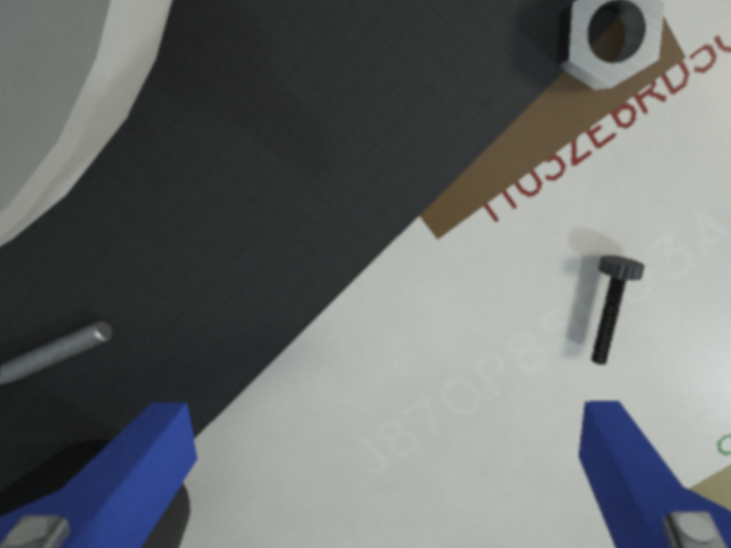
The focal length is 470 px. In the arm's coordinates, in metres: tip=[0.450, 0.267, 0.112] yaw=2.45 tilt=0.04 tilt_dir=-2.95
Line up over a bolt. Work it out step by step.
Bolt: pixel (618, 276)
Going straight down, the gripper lands at: (399, 303)
Error right in the image ≈ 0.072 m
Error up in the image ≈ 0.014 m
Image right, in the arm's axes = (cos(yaw), sin(yaw)) = (cos(2.45), sin(2.45)) = (-0.770, 0.638)
Image up, in the arm's axes = (-sin(yaw), cos(yaw)) = (-0.638, -0.770)
Move = error right · image right + error up · image up = 0.072 · (-0.770, 0.638) + 0.014 · (-0.638, -0.770) = (-0.064, 0.035) m
Goal = tip + move = (0.450, 0.267) + (-0.064, 0.035) = (0.386, 0.302) m
Distance to move = √((-0.064)² + 0.035²) = 0.073 m
Lined up before the move (within 0.02 m)? 0.073 ≥ 0.02, so no
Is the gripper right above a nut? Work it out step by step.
Nut: pixel (637, 29)
Going straight down, the gripper lands at: (399, 303)
Error right in the image ≈ 0.071 m
Error up in the image ≈ 0.089 m
Image right, in the arm's axes = (cos(yaw), sin(yaw)) = (cos(2.45), sin(2.45)) = (-0.770, 0.638)
Image up, in the arm's axes = (-sin(yaw), cos(yaw)) = (-0.638, -0.770)
Move = error right · image right + error up · image up = 0.071 · (-0.770, 0.638) + 0.089 · (-0.638, -0.770) = (-0.111, -0.023) m
Goal = tip + move = (0.450, 0.267) + (-0.111, -0.023) = (0.339, 0.244) m
Distance to move = √((-0.111)² + (-0.023)²) = 0.113 m
Lined up (within 0.02 m)? 0.113 ≥ 0.02, so no
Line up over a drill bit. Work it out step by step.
Drill bit: pixel (14, 369)
Going straight down, the gripper lands at: (399, 303)
Error right in the image ≈ -0.133 m
Error up in the image ≈ -0.019 m
Image right, in the arm's axes = (cos(yaw), sin(yaw)) = (cos(2.45), sin(2.45)) = (-0.770, 0.638)
Image up, in the arm's axes = (-sin(yaw), cos(yaw)) = (-0.638, -0.770)
Move = error right · image right + error up · image up = -0.133 · (-0.770, 0.638) + (-0.019) · (-0.638, -0.770) = (0.115, -0.070) m
Goal = tip + move = (0.450, 0.267) + (0.115, -0.070) = (0.565, 0.197) m
Distance to move = √(0.115² + (-0.070)²) = 0.135 m
Lined up before the move (within 0.02 m)? 0.135 ≥ 0.02, so no
